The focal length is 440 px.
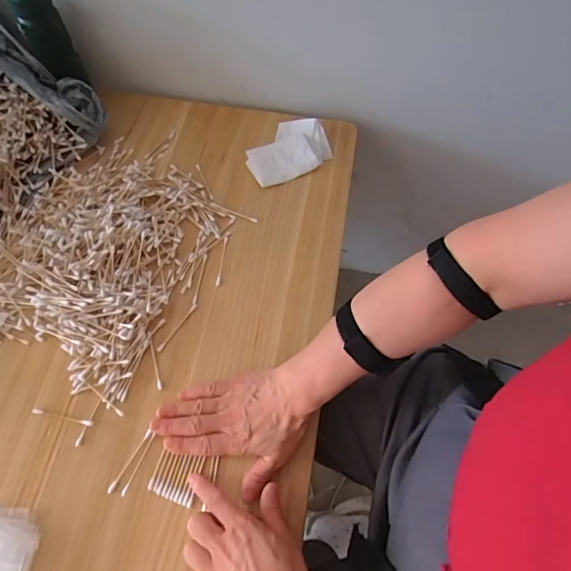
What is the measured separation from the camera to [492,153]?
0.64m

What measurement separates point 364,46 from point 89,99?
36.7 cm

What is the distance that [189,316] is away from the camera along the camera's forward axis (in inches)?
20.30

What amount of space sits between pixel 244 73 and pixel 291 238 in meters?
0.24

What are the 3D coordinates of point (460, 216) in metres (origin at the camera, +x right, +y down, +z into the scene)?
(0.305, -0.123, 0.774)

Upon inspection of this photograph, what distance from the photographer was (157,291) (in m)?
0.52

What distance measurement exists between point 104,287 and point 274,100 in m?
0.35

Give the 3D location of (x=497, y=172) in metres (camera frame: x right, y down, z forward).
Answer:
(0.319, -0.173, 0.664)

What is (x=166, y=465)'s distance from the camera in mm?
448

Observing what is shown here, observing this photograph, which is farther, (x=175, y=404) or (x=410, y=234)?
(x=410, y=234)

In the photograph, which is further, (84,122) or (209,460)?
(84,122)

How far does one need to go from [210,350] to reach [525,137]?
50.3 centimetres

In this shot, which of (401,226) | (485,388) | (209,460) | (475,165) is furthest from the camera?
(401,226)

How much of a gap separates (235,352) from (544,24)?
47.1 cm

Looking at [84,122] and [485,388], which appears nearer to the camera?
[485,388]

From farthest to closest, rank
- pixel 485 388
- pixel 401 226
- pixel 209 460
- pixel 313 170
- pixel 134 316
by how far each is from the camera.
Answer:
pixel 401 226, pixel 313 170, pixel 134 316, pixel 209 460, pixel 485 388

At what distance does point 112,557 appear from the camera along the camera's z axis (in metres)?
0.42

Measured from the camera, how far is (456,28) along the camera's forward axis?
0.45m

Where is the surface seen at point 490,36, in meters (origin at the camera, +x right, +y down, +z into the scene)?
(0.217, -0.265, 0.452)

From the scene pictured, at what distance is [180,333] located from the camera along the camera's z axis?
1.667 feet

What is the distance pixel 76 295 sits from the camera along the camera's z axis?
49.1 centimetres

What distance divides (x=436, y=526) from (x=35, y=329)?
0.44 metres

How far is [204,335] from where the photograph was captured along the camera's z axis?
51.0cm
